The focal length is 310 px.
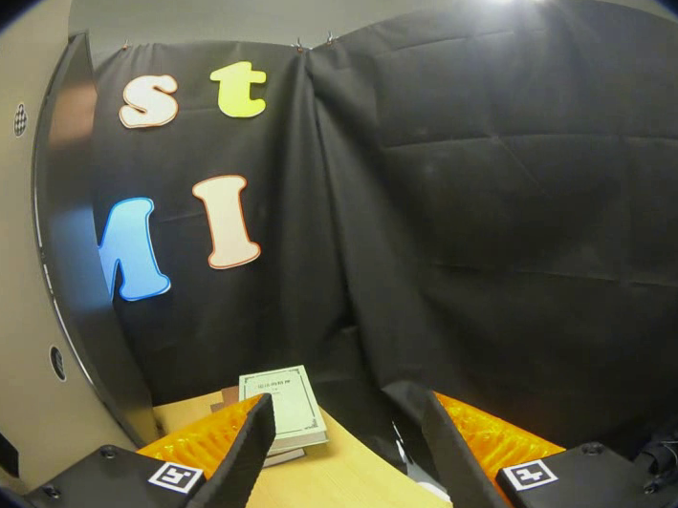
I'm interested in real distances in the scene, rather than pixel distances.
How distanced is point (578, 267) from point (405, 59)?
779 mm

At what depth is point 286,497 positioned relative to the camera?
0.386 metres

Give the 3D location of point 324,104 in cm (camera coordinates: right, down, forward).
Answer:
(-5.2, -58.8, 94.2)

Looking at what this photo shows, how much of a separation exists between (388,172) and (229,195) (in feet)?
1.546

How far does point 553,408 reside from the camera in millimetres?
542

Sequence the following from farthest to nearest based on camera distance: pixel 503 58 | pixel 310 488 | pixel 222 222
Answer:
1. pixel 222 222
2. pixel 503 58
3. pixel 310 488

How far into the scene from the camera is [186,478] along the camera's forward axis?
5.8 cm

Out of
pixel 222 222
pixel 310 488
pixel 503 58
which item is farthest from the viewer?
pixel 222 222

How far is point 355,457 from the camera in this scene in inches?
19.06

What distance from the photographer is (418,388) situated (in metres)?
0.830

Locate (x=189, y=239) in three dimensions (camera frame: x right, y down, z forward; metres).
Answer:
(-0.424, -0.053, 0.796)

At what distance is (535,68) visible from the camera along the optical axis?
48.2cm

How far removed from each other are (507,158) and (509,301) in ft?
1.235

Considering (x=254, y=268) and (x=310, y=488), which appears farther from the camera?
(x=254, y=268)

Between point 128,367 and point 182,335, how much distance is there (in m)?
0.298

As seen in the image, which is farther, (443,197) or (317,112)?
(317,112)

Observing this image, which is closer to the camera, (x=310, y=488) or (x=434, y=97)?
(x=310, y=488)

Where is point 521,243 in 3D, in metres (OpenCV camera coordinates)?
(0.408, -0.031, 0.599)

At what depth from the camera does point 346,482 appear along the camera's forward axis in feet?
1.369

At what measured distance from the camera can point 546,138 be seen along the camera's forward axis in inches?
20.14

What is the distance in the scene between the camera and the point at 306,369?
3.225 ft

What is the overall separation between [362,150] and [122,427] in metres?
0.943

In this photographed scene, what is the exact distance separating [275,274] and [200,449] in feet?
2.855
